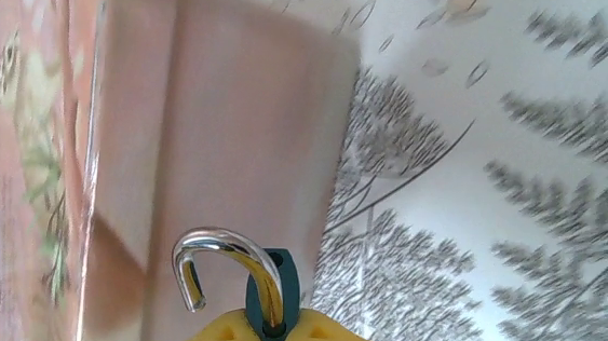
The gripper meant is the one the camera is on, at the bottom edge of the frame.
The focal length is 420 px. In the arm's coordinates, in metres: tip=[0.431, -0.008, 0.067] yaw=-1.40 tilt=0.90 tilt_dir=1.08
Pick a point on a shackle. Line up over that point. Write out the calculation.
Shackle: pixel (225, 247)
Spot straight below the gripper: (390, 294)
Offset right in the image ≈ 0.005 m, ignoring height (the point only appears left of the landing spot because of the viewpoint)
Offset up in the image ≈ 0.022 m
Image right, in the arm's axes = (cos(yaw), sin(yaw)) = (cos(-1.40), sin(-1.40)) = (0.170, -0.985)
Image up, in the arm's axes = (-sin(yaw), cos(yaw)) = (0.985, 0.170)
Move = offset right * image right + offset up * image up = 0.005 * (0.170, -0.985) + 0.022 * (0.985, 0.170) = (0.023, -0.001) m
Goal = tip + move = (0.431, -0.008) + (0.023, -0.001) = (0.454, -0.009) m
Distance to move = sqrt(0.023^2 + (-0.001)^2) = 0.023 m
Lined up before the move (within 0.02 m)? 0.023 >= 0.02, so no
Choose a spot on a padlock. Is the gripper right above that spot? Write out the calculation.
Padlock: pixel (274, 297)
Spot straight below the gripper: (390, 294)
Offset right in the image ≈ 0.009 m, ignoring height (the point only appears left of the landing spot because of the viewpoint)
Offset up in the image ≈ 0.012 m
Image right, in the arm's axes = (cos(yaw), sin(yaw)) = (cos(-1.40), sin(-1.40)) = (0.170, -0.985)
Image up, in the arm's axes = (-sin(yaw), cos(yaw)) = (0.985, 0.170)
Move = offset right * image right + offset up * image up = 0.009 * (0.170, -0.985) + 0.012 * (0.985, 0.170) = (0.013, -0.007) m
Goal = tip + move = (0.431, -0.008) + (0.013, -0.007) = (0.444, -0.015) m
Distance to move = sqrt(0.013^2 + (-0.007)^2) = 0.015 m
Lined up (within 0.02 m)? 0.015 < 0.02, so yes
